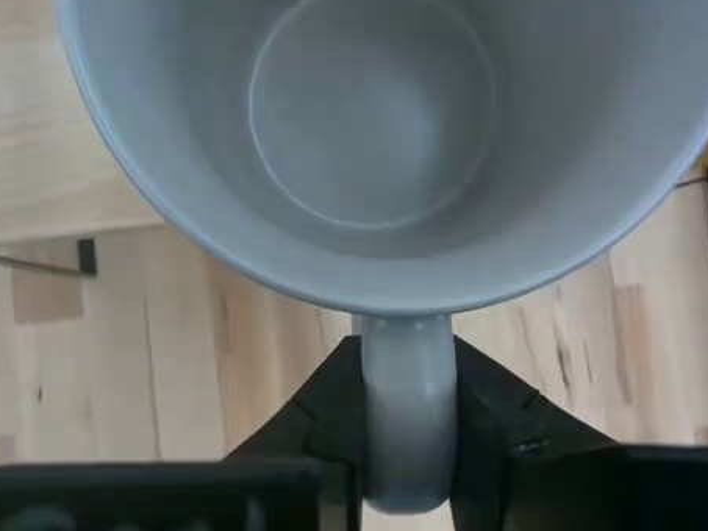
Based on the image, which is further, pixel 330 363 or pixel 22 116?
pixel 22 116

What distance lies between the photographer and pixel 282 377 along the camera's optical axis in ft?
1.168

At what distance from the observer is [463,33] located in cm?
14.1

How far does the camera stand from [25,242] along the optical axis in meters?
0.212

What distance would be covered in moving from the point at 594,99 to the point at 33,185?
0.707ft

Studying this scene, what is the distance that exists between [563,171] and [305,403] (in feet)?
0.231

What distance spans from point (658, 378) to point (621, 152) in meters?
0.371

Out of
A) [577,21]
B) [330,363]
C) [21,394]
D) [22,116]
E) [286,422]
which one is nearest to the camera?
[286,422]

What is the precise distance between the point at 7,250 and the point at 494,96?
217mm

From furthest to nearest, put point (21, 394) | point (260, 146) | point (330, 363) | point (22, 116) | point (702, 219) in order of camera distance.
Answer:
point (702, 219) → point (21, 394) → point (22, 116) → point (260, 146) → point (330, 363)

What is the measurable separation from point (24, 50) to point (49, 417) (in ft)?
0.780

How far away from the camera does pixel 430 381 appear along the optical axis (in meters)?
0.084

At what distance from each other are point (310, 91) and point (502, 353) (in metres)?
0.294

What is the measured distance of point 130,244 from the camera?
349 millimetres

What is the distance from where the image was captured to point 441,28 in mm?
141

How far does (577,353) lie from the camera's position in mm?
387

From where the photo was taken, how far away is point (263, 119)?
0.134 metres

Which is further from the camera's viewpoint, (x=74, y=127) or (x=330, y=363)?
(x=74, y=127)

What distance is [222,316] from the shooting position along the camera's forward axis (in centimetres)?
35.3

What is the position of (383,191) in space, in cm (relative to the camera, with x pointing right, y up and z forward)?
(0.8, 2.0, 13.9)

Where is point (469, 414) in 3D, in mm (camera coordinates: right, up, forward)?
(18, -23, 78)

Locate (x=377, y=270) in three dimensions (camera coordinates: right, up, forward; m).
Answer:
(0.004, -0.001, 0.081)
